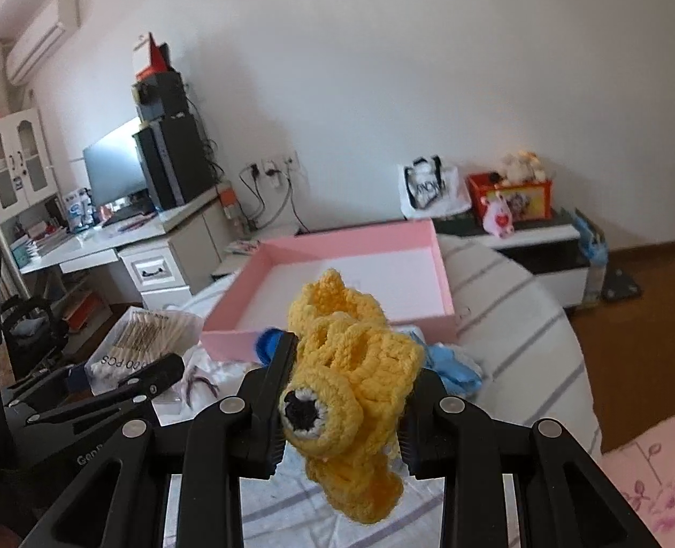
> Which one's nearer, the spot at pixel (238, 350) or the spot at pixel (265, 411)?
The spot at pixel (265, 411).
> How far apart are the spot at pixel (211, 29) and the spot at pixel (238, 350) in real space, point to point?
1.63 m.
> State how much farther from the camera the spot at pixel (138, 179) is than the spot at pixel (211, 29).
0.31 m.
